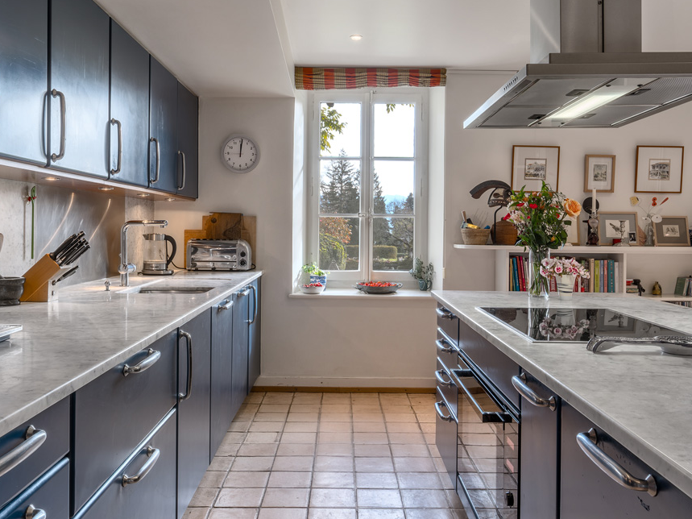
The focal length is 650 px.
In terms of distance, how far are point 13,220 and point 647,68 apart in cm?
253

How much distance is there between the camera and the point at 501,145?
16.0 ft

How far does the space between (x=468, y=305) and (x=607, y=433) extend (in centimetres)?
176

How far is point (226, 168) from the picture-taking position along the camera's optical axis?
15.9 feet

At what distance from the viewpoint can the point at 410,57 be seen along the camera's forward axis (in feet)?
15.1

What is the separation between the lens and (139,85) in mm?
3363

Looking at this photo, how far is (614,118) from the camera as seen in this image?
2810 millimetres

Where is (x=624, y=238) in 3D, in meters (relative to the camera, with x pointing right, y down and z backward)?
(2.14, -0.15, -4.90)

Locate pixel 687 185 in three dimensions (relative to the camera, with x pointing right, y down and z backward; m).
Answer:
(2.64, -0.57, -4.93)

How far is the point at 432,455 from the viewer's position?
338 centimetres

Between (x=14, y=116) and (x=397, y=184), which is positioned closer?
(x=14, y=116)

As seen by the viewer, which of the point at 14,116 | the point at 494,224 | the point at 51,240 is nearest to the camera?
the point at 14,116

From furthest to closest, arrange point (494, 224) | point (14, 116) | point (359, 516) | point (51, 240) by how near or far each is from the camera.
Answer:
point (494, 224) > point (51, 240) > point (359, 516) > point (14, 116)

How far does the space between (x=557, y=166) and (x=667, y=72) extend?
2.93 meters

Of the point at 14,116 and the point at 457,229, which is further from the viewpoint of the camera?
the point at 457,229

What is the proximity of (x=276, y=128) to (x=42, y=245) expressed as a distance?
2164 mm

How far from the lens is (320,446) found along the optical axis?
3529 millimetres

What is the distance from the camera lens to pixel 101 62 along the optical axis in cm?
279

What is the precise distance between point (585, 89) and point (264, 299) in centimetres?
309

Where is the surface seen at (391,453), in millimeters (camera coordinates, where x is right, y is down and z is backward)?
(243, 1036, -3410)

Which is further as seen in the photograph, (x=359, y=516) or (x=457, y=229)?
(x=457, y=229)

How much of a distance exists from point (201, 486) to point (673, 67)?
2521mm

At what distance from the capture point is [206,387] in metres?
2.83
